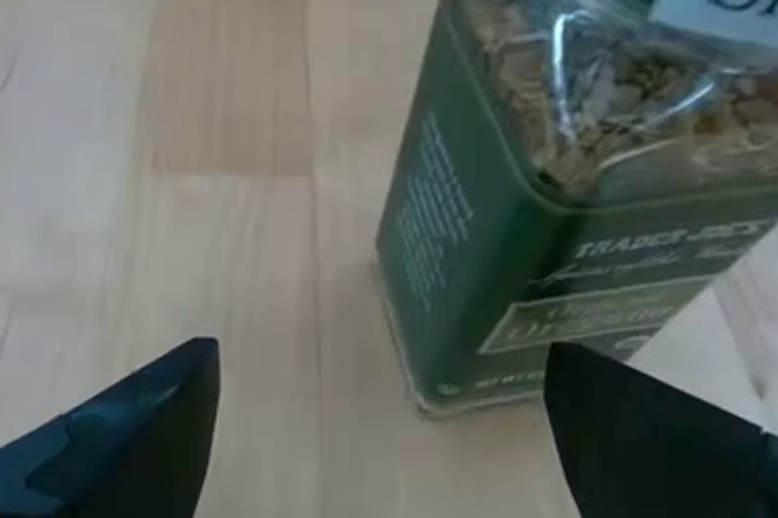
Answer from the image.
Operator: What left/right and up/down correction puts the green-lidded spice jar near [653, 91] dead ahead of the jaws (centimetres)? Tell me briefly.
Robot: That's 2.7cm to the right and 4.8cm up.
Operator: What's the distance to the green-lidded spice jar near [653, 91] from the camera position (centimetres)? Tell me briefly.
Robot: It's roughly 7.1cm from the lens.
